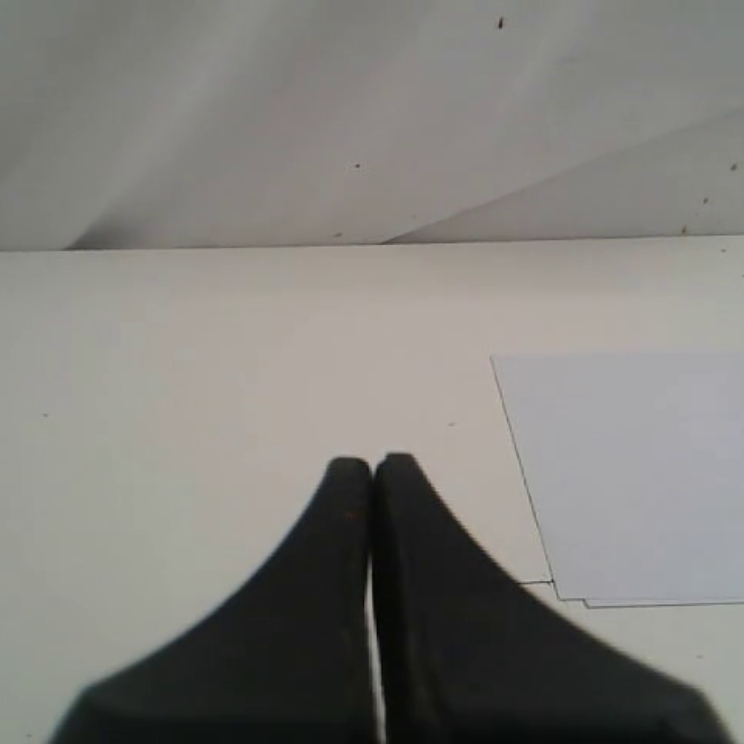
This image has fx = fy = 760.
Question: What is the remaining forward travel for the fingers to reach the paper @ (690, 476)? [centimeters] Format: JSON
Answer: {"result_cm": 27.3}

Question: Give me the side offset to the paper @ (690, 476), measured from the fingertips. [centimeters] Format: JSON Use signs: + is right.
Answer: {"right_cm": 17.9}

